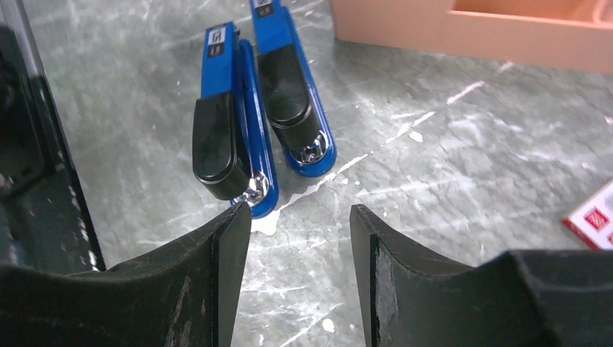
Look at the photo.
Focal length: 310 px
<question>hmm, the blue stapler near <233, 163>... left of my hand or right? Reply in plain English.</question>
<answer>The side of the gripper that the blue stapler near <233, 163> is on is the left.</answer>
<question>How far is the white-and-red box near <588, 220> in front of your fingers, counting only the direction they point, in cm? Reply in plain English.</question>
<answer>Along the gripper's pointing direction, the white-and-red box near <588, 220> lies ahead of the fingertips by 1.4 cm.</answer>
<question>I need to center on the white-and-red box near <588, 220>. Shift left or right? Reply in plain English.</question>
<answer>Aligning the TCP with the white-and-red box near <588, 220> requires a shift to the right.</answer>
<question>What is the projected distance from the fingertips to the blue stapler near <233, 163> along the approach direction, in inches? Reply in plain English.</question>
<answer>The forward offset of the blue stapler near <233, 163> from the gripper's fingertips along the gripper's pointing direction is 1.4 in.</answer>
